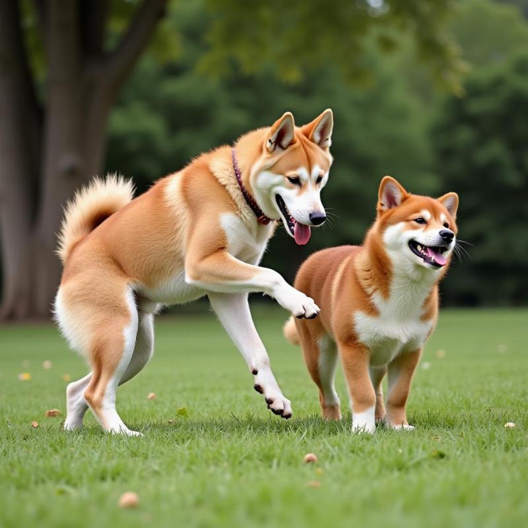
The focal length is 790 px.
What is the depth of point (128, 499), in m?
2.77
